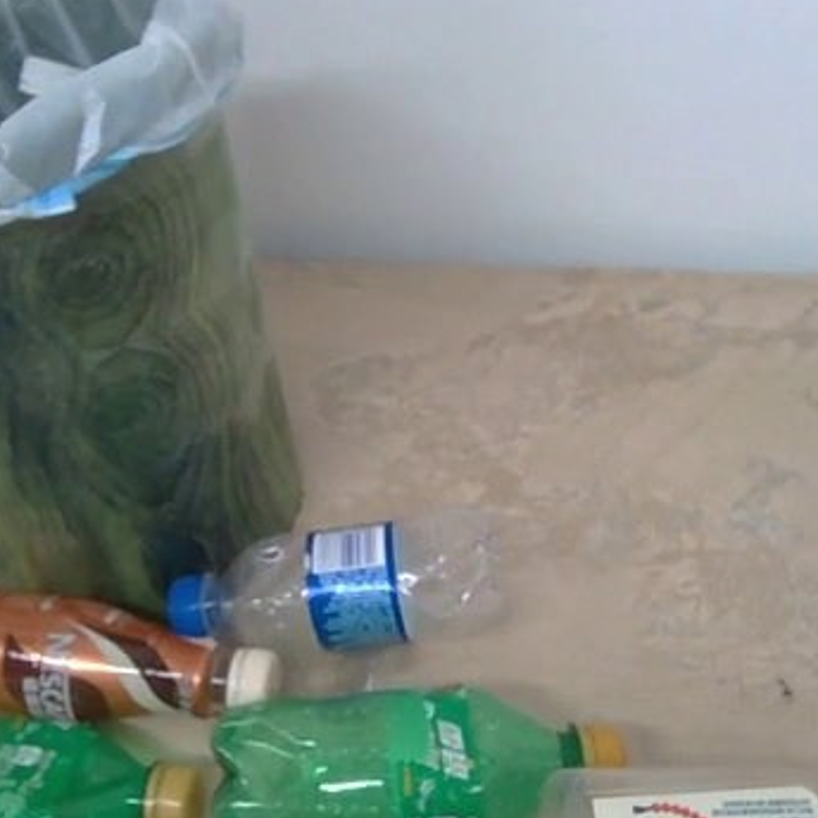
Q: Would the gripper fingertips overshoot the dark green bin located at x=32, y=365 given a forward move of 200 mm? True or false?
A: False.
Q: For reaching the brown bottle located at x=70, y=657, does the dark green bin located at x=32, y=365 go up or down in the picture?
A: down
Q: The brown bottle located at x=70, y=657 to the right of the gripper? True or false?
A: False.
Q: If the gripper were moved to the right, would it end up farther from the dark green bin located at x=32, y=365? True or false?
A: True.
